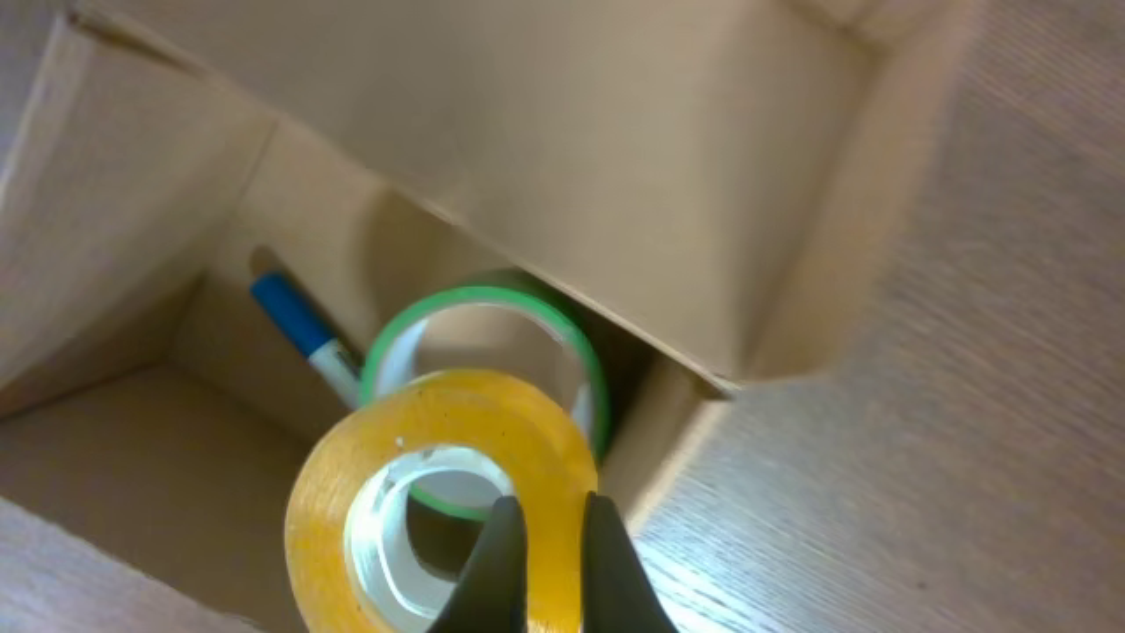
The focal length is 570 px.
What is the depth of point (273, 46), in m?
0.143
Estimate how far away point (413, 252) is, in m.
0.247
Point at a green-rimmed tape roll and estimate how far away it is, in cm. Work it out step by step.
Location: (505, 298)
Edges: (388, 325), (603, 376)
Apparent size = sqrt((603 - 388)**2 + (376 - 325)**2) = 221 px
True size ~ 8.6 cm
Distance = focal length * true size / apparent size = 570 * 8.6 / 221 = 22.2 cm
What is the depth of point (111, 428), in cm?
21.0
